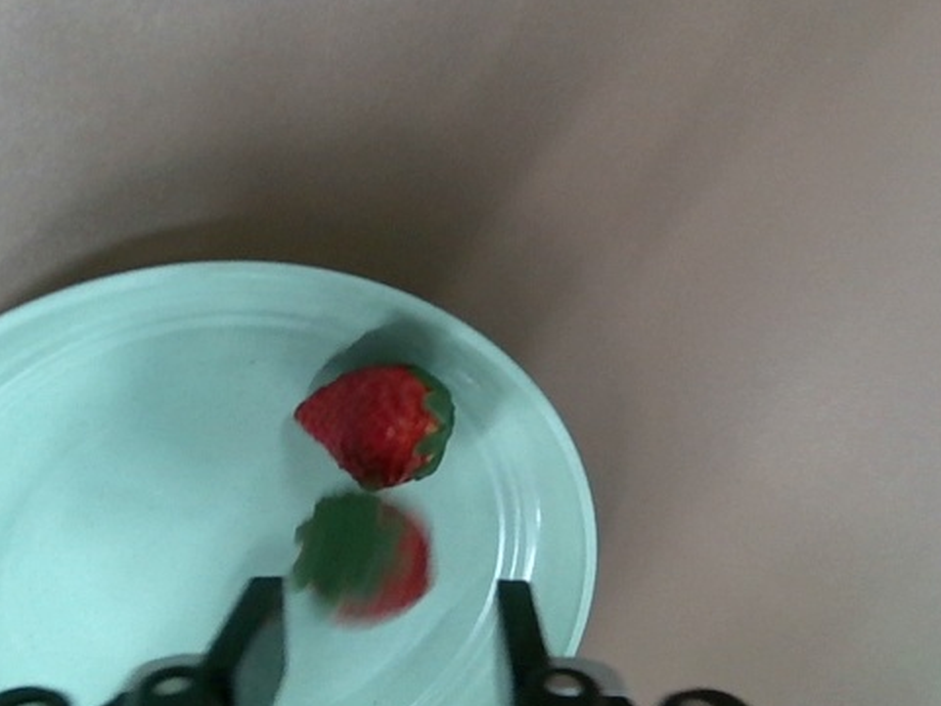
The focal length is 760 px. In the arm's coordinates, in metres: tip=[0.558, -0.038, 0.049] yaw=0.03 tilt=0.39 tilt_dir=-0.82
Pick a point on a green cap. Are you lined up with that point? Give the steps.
Green cap: at (435, 415)
Going straight down, the gripper lands at: (373, 568)
Offset right in the picture ~ 0.019 m
Offset up in the picture ~ 0.032 m
Picture right, in the arm's axes = (cos(yaw), sin(yaw)) = (cos(0.03), sin(0.03)) = (1.000, 0.030)
Picture up, in the arm's axes = (-sin(yaw), cos(yaw)) = (-0.030, 1.000)
Move = offset right * picture right + offset up * picture up = 0.019 * (1.000, 0.030) + 0.032 * (-0.030, 1.000) = (0.018, 0.033) m
Goal = tip + move = (0.558, -0.038) + (0.018, 0.033) = (0.576, -0.005) m
Length of the move = sqrt(0.018**2 + 0.033**2) = 0.038 m
Lined up (within 0.02 m)? 0.038 >= 0.02, so no
